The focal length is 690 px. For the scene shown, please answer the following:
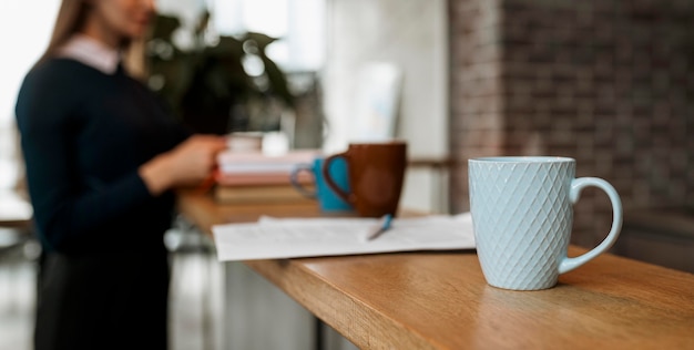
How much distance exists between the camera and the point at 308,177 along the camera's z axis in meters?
1.56

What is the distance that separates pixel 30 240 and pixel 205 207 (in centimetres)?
323

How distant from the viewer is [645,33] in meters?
3.18

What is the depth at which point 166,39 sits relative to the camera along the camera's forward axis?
2.79 m

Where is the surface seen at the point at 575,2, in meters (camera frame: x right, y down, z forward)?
(1.01, -0.76, 3.06)

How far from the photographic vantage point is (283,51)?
7031 millimetres

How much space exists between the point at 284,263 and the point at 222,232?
210mm

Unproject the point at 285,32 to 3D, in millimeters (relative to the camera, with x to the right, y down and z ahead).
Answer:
(-620, -1435, 6977)

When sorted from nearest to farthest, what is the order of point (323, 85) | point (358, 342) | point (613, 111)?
1. point (358, 342)
2. point (613, 111)
3. point (323, 85)

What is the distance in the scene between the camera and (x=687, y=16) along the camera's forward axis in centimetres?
323

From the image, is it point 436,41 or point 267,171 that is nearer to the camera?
point 267,171

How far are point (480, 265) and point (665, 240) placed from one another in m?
2.43

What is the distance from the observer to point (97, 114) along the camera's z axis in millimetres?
1508

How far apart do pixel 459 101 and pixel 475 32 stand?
334 millimetres

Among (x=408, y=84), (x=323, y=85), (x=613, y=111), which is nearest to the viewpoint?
(x=613, y=111)

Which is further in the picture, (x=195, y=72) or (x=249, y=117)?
(x=249, y=117)

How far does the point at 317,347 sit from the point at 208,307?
267cm

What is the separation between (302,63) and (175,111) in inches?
173

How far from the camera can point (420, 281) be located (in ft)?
1.86

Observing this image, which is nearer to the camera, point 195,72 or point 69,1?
point 69,1

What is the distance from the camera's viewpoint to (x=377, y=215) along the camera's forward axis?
96cm

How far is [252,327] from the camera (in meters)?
1.77

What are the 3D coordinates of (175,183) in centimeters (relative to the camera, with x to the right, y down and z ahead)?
(-34, 2, 139)
